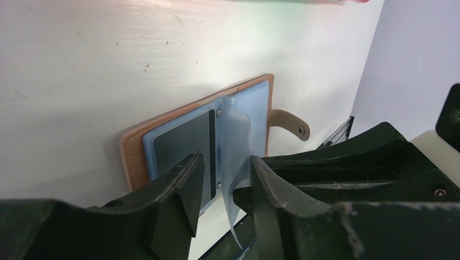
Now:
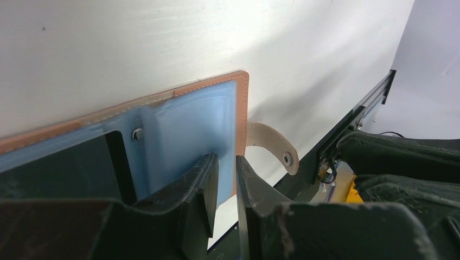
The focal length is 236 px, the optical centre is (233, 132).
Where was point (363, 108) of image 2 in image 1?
[331, 142]
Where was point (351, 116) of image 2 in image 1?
[322, 148]
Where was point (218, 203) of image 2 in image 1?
hidden
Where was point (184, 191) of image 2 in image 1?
on the gripper
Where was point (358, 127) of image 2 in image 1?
hidden
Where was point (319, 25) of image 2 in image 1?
[306, 76]
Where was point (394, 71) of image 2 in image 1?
[352, 117]
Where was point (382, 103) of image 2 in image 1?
hidden
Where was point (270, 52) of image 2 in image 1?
[279, 89]
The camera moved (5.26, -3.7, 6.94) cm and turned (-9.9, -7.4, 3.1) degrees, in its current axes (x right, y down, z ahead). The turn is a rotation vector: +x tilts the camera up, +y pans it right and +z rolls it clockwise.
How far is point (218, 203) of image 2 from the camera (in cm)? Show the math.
Match in image 1: hidden, so can't triangulate
Depth by eye: about 18.8 cm
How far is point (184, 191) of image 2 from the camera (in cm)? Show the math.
Match in image 1: it moves with the camera, so can't triangulate
Depth by eye: about 8.5 cm
